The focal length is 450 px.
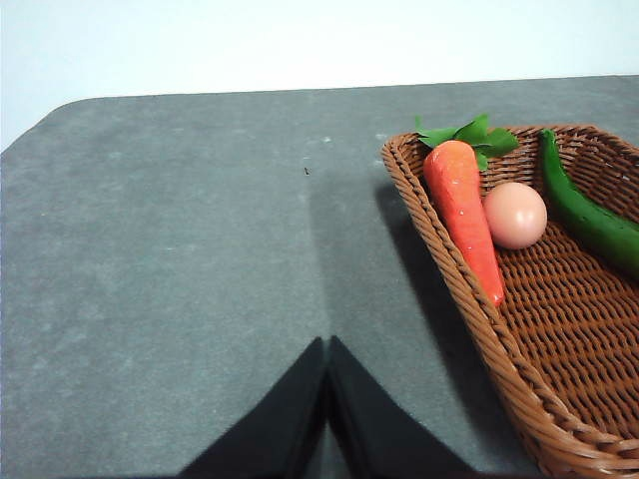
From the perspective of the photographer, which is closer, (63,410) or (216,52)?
(63,410)

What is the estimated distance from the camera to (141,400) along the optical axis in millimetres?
250

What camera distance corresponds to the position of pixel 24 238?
14.98 inches

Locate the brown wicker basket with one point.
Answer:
(518, 349)

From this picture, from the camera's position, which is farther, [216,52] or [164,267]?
[216,52]

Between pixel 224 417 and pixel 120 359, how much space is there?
80 millimetres

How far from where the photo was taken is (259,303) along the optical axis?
0.312m

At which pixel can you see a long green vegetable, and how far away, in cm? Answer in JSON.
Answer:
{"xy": [589, 215], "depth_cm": 33.1}

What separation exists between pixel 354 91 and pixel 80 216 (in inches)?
17.76

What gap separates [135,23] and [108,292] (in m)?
0.482

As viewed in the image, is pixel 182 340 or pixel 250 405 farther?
pixel 182 340

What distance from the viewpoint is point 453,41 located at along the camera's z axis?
70.7 centimetres

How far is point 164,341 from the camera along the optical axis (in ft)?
0.932

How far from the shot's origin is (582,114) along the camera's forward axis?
602mm

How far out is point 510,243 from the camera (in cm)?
32.2

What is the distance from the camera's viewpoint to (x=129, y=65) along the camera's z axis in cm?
67.1

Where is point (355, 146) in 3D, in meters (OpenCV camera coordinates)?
(0.034, -0.111, 0.532)

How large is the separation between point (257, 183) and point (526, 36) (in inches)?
20.90

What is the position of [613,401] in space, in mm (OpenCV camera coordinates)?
(145, 82, 231)
